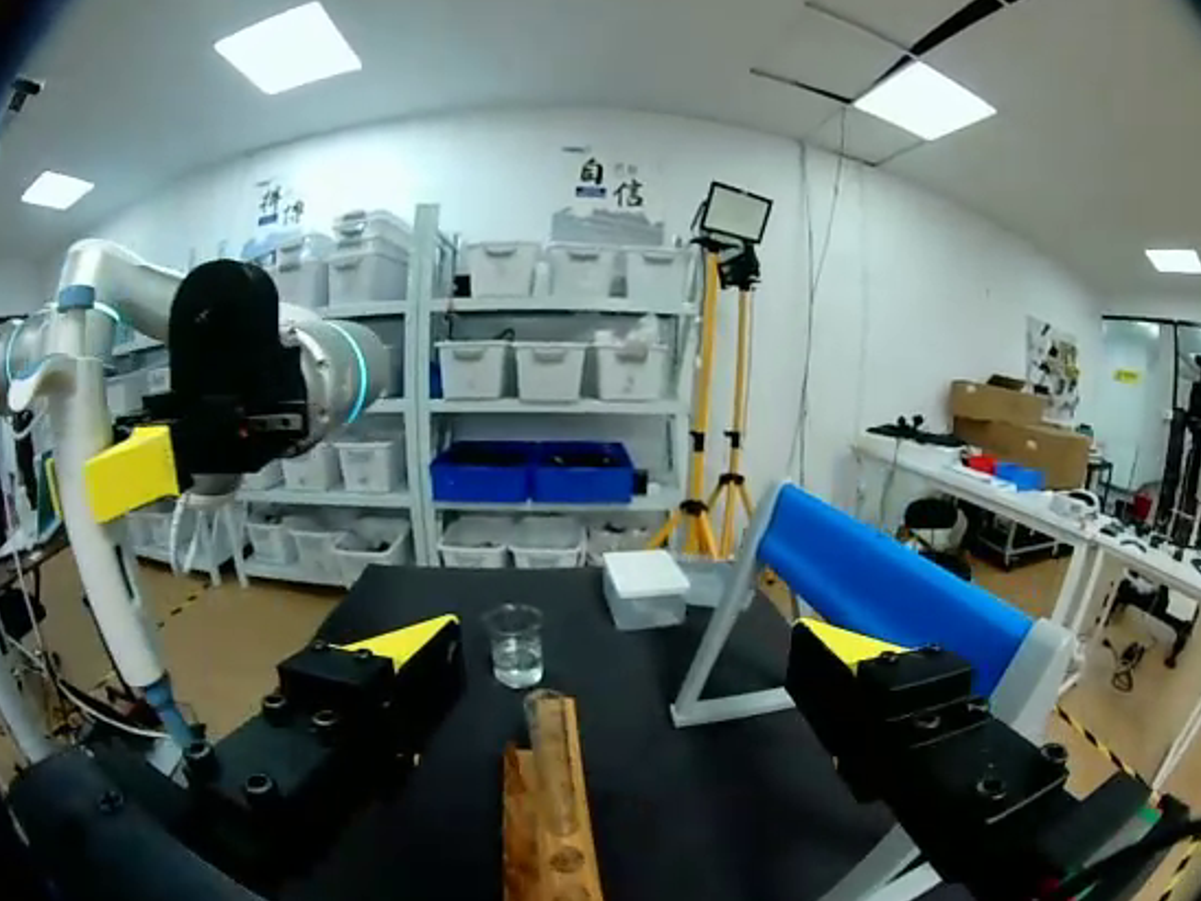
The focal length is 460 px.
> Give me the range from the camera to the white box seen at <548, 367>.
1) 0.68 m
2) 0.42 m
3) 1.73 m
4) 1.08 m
3
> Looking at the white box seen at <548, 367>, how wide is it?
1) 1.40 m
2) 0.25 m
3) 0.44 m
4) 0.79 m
2
